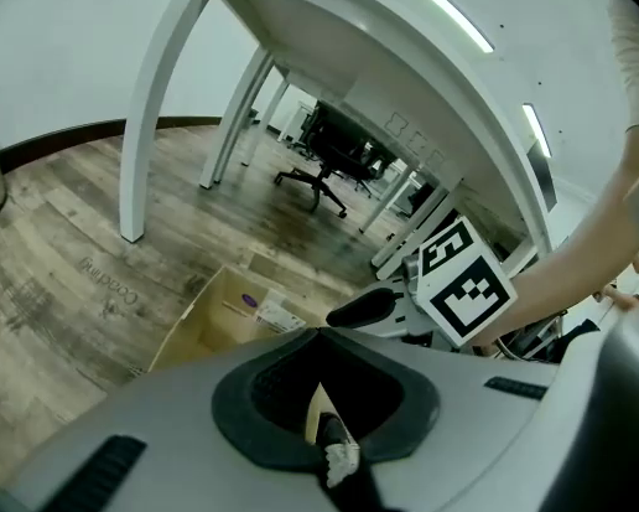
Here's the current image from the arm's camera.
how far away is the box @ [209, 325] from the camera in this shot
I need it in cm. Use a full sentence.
The box @ [209, 325] has a depth from the camera of 41.7 centimeters.
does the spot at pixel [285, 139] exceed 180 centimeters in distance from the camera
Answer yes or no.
yes
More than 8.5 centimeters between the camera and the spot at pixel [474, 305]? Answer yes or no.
yes
